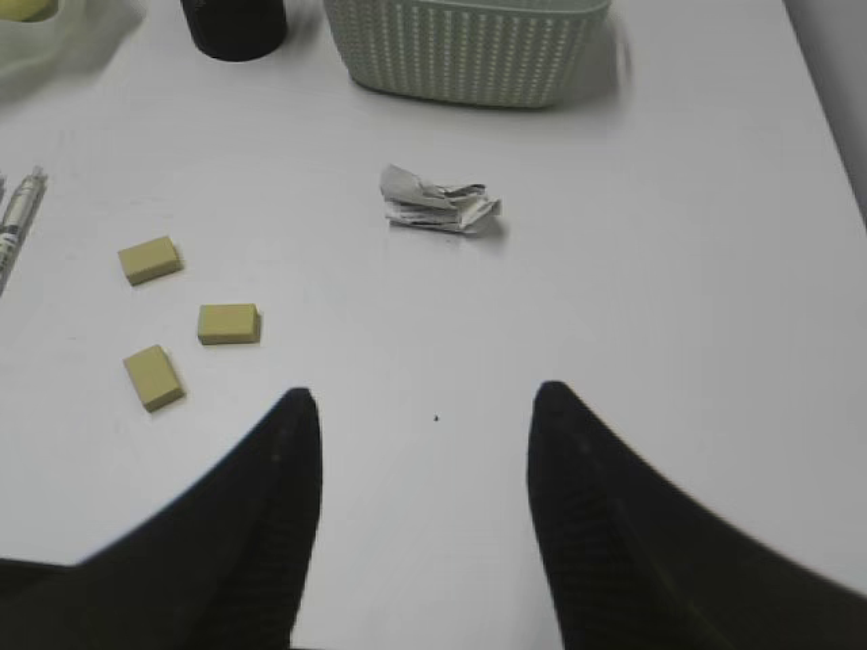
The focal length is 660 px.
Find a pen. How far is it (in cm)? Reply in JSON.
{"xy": [25, 199], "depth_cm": 42.5}
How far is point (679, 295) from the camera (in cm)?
40.5
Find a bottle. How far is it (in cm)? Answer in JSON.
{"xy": [233, 30], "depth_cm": 49.9}
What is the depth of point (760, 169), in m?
0.46
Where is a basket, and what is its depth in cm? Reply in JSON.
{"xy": [501, 53], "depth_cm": 44.1}
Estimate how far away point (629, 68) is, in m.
0.52
